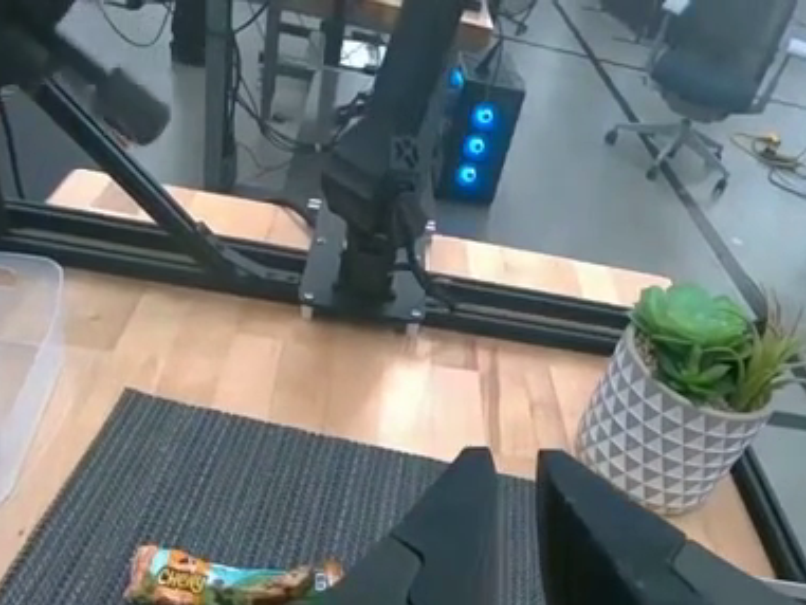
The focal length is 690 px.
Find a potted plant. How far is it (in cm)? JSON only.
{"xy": [703, 360], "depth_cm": 51.7}
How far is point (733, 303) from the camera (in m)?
0.559
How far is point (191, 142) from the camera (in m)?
2.467
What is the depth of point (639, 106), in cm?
419.5
